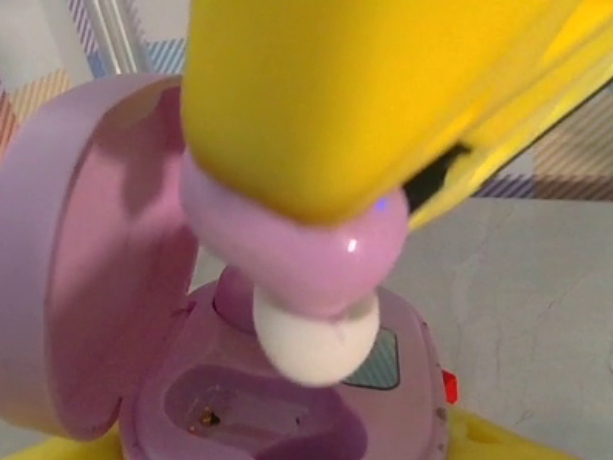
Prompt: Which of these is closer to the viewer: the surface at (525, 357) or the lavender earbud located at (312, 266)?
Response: lavender earbud located at (312, 266)

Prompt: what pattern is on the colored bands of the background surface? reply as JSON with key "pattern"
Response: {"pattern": "diagonal stripes"}

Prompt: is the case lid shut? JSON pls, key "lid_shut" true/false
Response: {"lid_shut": false}

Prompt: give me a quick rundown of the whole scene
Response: A yellow gripper is at a glossy lavender earbud with a white tip, just above an open purple case. The case has a hollow slot with some debris in it and a small grayish-green rectangle on its face. Behind it is a pale surface with striped, plaid-like bands.

